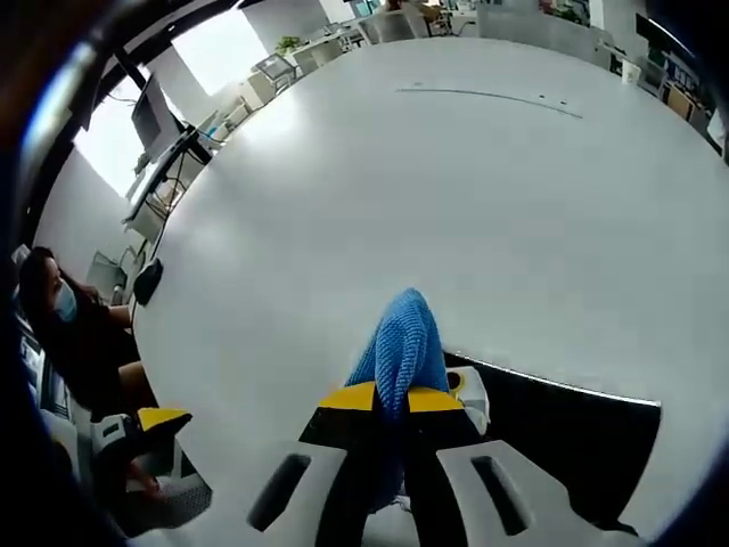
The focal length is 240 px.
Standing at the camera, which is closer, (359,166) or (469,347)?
(469,347)

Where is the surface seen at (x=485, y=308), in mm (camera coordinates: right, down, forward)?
(67, 19, 136)

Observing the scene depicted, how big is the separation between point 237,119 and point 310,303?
4391 mm

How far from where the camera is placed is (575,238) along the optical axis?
133 mm

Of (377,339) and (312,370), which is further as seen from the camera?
(312,370)

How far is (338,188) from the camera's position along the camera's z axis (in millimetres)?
223

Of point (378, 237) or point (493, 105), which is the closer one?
point (378, 237)

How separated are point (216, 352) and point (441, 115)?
0.36 m

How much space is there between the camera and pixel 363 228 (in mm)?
191

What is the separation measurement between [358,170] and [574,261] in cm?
21.3

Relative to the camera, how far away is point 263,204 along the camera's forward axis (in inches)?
10.03

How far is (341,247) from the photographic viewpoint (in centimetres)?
18.9

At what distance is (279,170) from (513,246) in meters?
0.29

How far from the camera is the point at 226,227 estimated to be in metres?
0.27

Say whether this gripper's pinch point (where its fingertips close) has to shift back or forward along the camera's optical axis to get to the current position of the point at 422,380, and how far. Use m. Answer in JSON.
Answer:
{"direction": "back", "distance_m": 0.030}

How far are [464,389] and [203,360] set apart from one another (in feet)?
0.78

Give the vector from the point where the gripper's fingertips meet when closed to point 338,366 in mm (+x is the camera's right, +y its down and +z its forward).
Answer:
(-36, 3, 21)

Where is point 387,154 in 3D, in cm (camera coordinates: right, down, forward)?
(1.1, -12.8, 22.7)

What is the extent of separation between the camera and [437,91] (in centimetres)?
27.6

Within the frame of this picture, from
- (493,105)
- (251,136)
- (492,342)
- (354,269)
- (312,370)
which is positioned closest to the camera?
(492,342)

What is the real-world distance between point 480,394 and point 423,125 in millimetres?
272

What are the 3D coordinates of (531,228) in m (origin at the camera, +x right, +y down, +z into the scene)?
(0.113, -0.036, 0.148)

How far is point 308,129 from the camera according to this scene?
0.32 metres

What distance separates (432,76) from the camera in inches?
12.26

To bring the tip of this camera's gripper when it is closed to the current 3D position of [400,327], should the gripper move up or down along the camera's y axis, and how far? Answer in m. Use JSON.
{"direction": "up", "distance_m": 0.034}

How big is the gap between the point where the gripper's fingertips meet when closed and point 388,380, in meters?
0.04

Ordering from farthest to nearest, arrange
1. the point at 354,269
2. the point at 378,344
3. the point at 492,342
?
the point at 354,269 → the point at 492,342 → the point at 378,344
